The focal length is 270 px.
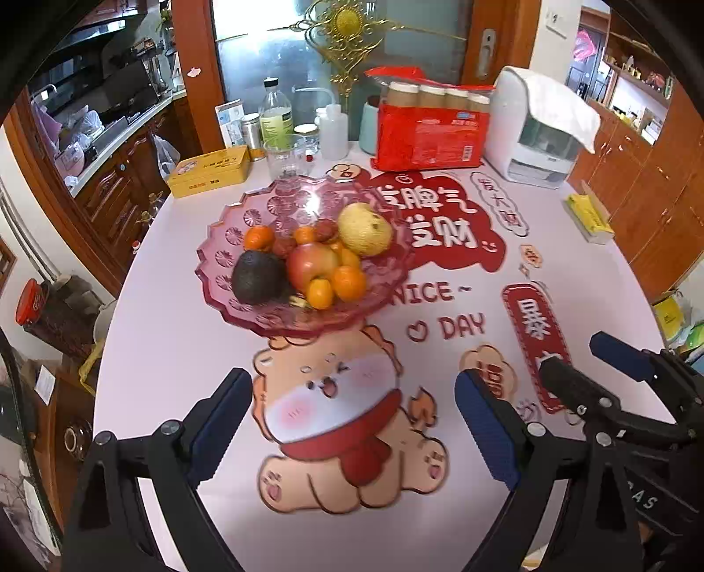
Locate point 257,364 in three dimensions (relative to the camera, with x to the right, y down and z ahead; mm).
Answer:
(-112, 79, 307)

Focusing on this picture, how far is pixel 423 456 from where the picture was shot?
0.25 meters

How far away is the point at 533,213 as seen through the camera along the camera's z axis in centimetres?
49.1

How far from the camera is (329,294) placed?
0.999ft

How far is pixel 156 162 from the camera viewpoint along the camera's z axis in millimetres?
1245

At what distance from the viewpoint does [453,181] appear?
0.53 meters

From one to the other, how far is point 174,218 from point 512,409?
0.60 metres

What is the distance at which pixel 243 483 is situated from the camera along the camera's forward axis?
22.8 centimetres

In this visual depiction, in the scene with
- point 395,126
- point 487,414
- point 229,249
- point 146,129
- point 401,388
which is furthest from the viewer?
point 146,129

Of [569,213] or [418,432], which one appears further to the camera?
[569,213]

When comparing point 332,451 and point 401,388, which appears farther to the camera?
point 401,388

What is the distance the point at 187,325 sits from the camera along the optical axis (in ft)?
1.08

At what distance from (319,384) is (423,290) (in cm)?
19.0

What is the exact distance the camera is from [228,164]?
0.47m

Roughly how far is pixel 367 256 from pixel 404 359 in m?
0.14

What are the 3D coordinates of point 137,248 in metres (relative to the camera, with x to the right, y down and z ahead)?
(-1.133, -0.264, 1.091)

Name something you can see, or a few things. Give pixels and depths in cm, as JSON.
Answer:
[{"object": "pink bowl", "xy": [216, 282], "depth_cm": 30.2}, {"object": "fruits", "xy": [315, 264], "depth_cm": 31.3}]

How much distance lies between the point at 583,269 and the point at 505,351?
32.2 cm
